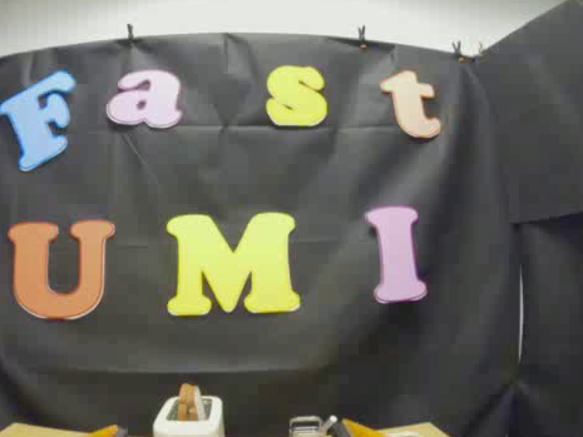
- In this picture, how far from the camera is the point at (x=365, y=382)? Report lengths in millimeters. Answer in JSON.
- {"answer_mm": 1009}
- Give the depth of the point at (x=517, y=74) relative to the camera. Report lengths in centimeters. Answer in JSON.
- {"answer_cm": 116.3}
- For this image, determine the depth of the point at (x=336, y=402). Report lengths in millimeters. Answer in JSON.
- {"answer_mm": 983}
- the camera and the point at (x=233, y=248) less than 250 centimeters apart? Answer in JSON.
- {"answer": true}
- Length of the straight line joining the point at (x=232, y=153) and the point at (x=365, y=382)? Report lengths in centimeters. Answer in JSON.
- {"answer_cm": 81.2}
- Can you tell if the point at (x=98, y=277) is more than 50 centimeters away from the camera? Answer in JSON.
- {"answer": true}
